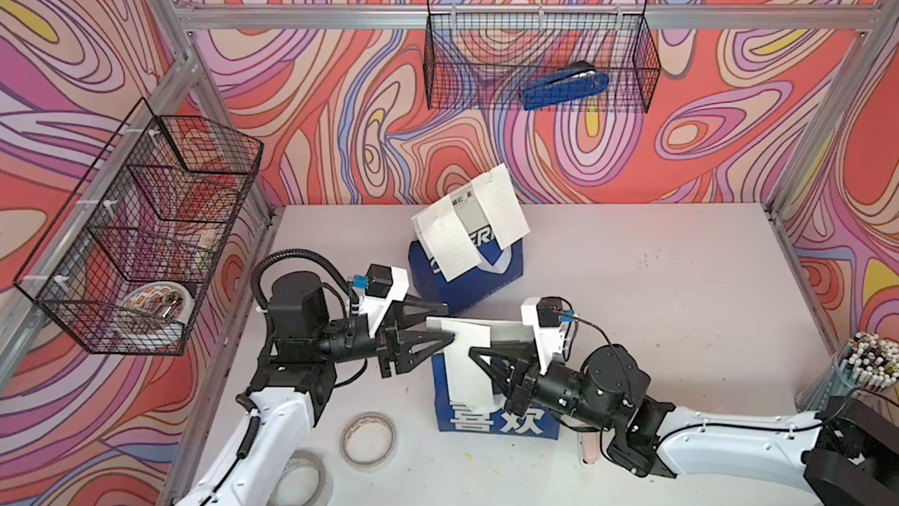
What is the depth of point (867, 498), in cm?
44.0
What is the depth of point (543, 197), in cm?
125.2
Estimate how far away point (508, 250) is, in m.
0.979
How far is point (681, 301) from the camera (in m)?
1.062
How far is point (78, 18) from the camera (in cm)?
71.6
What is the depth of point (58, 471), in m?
0.687
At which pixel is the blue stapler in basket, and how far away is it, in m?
(580, 79), 0.903 m
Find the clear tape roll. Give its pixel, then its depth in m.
(303, 488), 0.835 m
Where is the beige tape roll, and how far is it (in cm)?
(369, 441), 89.0 cm
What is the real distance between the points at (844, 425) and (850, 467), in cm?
3.8
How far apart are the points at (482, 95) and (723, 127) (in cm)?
50.3
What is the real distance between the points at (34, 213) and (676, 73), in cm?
101.8
